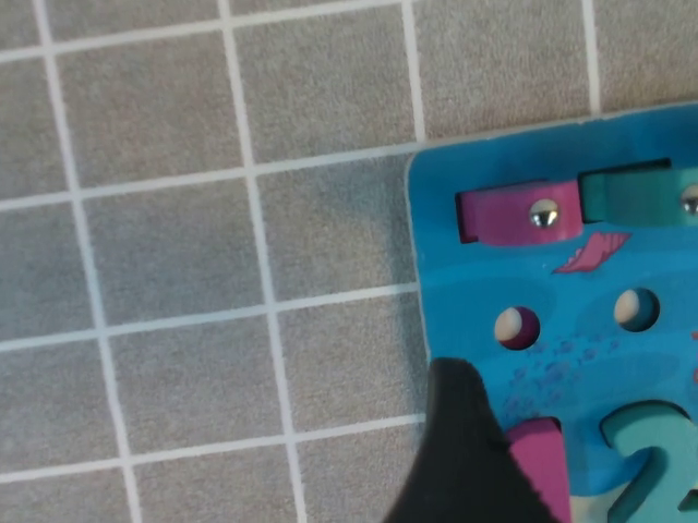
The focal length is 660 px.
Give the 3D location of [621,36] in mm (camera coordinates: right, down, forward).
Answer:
(70, -60, 173)

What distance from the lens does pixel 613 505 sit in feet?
0.614

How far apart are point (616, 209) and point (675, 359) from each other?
4.8cm

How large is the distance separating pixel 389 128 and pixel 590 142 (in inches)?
2.03

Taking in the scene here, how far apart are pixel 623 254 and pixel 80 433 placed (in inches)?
6.12

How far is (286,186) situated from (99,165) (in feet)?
0.163

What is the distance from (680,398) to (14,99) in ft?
0.638

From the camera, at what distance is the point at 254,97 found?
6.91 inches

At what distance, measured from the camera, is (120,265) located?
0.593ft

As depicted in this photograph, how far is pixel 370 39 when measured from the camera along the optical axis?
0.570ft

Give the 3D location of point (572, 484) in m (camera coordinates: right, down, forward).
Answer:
(0.061, 0.060, 0.186)

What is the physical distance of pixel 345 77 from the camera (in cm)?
17.5

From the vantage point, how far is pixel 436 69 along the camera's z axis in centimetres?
17.4

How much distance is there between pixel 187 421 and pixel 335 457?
4.3 cm

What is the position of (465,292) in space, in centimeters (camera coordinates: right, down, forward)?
(3.0, 0.6, 17.7)

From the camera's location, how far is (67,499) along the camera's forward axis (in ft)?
0.620

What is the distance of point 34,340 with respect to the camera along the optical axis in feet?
0.601

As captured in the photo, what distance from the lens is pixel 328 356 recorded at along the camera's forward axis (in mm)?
184
